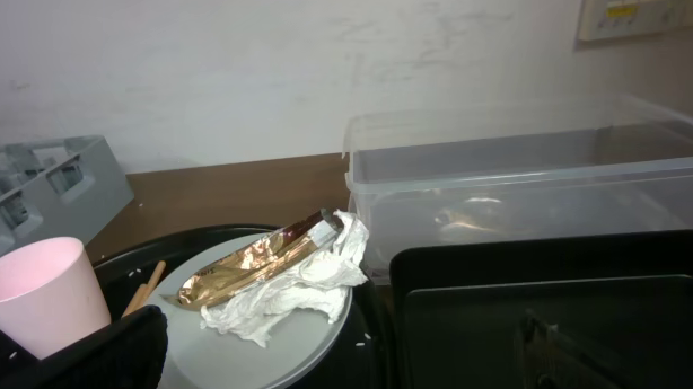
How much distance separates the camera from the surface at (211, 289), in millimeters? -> 328 mm
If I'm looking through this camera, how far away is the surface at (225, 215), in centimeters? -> 48.6 cm
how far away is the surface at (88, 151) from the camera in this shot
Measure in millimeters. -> 487 mm
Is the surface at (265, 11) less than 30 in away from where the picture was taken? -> yep
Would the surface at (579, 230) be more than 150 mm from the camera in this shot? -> yep
